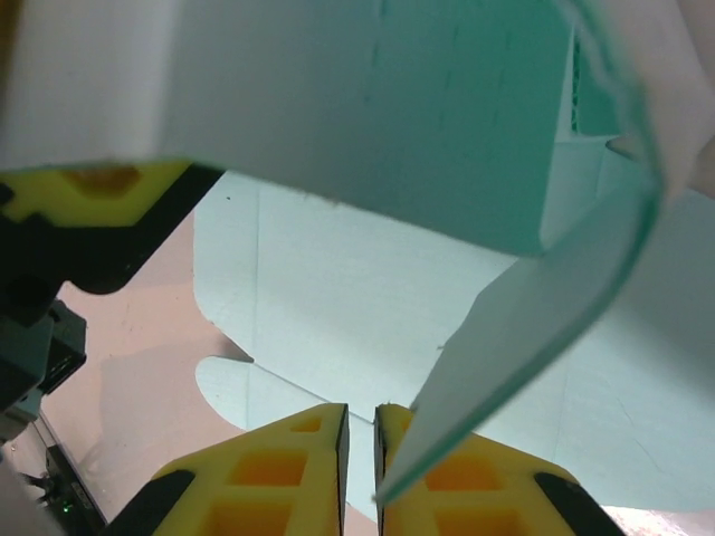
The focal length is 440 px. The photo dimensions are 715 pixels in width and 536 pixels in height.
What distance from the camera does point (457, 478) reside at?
6.9 cm

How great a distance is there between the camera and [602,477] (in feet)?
0.38

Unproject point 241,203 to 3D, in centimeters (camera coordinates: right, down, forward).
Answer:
(-5.5, -3.1, 21.3)

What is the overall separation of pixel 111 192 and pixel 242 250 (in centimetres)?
13.8

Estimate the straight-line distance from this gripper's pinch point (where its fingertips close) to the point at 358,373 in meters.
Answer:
0.08

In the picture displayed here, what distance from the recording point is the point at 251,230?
8.27 inches

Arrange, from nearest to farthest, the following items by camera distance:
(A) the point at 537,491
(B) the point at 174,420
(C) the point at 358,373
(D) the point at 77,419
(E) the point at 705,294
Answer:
(A) the point at 537,491, (E) the point at 705,294, (C) the point at 358,373, (B) the point at 174,420, (D) the point at 77,419

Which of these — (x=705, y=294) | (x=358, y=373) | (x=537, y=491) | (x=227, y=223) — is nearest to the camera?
(x=537, y=491)

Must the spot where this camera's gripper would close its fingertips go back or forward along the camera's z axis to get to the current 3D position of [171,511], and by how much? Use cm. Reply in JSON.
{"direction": "back", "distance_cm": 4.0}

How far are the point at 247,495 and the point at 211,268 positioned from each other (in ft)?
0.63

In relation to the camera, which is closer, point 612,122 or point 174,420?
point 612,122

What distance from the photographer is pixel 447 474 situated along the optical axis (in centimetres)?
6.9

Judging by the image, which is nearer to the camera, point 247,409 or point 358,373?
point 358,373

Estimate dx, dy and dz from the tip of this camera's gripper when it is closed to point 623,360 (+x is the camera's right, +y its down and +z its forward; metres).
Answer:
(0.067, -0.010, 0.017)

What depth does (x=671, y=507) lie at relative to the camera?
10.7cm

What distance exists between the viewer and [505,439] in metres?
0.13

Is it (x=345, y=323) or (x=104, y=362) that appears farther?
(x=104, y=362)

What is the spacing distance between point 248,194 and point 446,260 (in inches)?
4.30

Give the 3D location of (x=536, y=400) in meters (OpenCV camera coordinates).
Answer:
(0.053, 0.038, 0.127)

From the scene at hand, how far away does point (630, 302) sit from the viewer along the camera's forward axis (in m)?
0.11

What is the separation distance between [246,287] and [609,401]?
0.529 feet

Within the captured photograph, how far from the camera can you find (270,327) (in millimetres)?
208

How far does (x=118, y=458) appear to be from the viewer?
371 millimetres

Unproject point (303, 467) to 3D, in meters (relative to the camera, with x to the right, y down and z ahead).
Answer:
(-0.008, 0.030, 0.066)

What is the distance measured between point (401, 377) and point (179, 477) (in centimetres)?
10.6

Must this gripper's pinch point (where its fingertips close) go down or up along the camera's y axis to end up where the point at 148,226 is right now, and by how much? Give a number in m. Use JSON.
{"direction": "up", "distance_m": 0.042}

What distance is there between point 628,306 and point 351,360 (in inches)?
3.92
